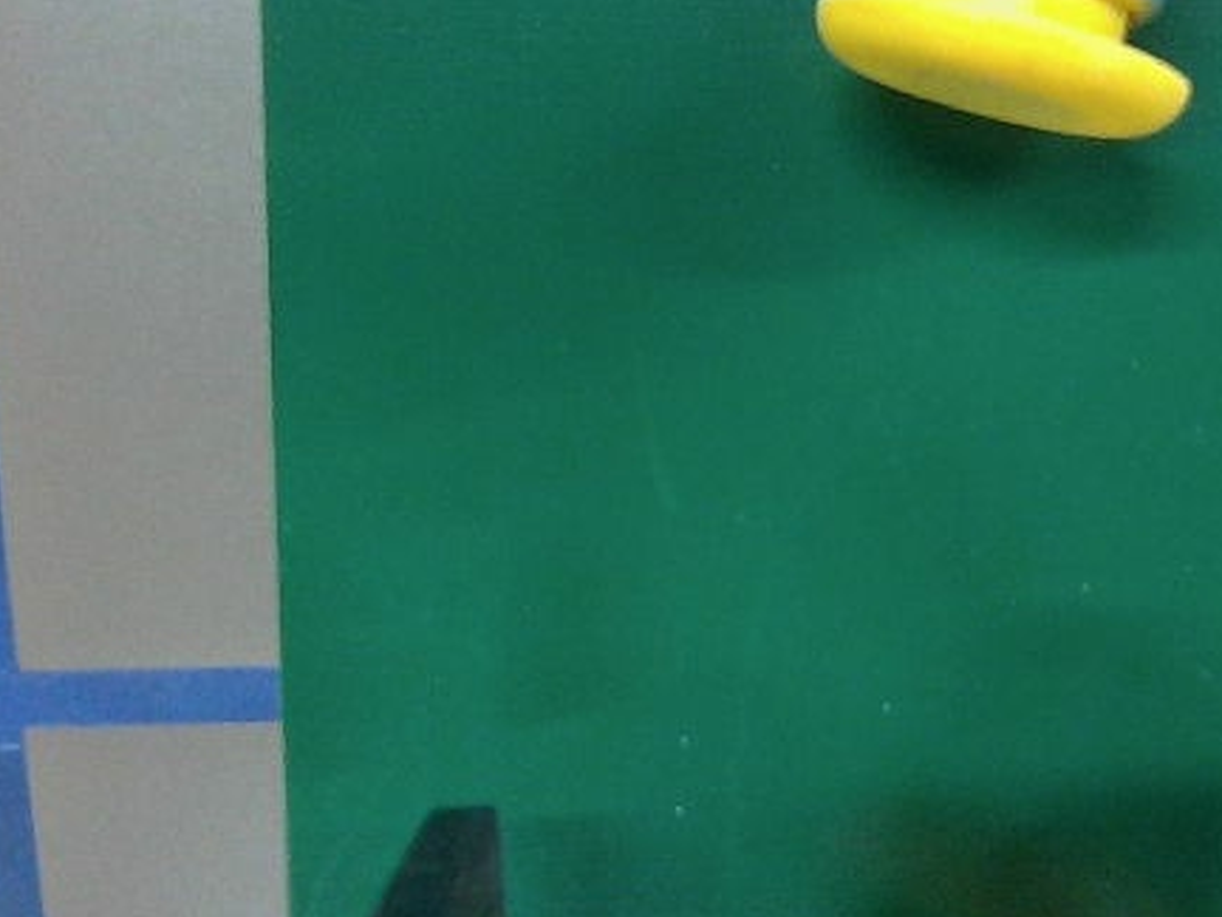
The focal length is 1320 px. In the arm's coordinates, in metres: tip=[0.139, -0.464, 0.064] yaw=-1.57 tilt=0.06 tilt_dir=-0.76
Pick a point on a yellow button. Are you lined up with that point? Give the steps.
Yellow button: at (1016, 32)
Spot straight below the gripper: (891, 830)
Offset right in the picture ≈ 0.012 m
Offset up in the picture ≈ 0.092 m
Picture right, in the arm's axes = (cos(yaw), sin(yaw)) = (cos(-1.57), sin(-1.57)) = (0.001, -1.000)
Picture up, in the arm's axes = (-sin(yaw), cos(yaw)) = (1.000, 0.001)
Move = offset right * picture right + offset up * picture up = 0.012 * (0.001, -1.000) + 0.092 * (1.000, 0.001) = (0.092, -0.012) m
New position = tip + move = (0.139, -0.464) + (0.092, -0.012) = (0.231, -0.476) m
Length of the move = sqrt(0.092^2 + (-0.012)^2) = 0.093 m
Lined up (within 0.02 m)? 0.093 >= 0.02, so no
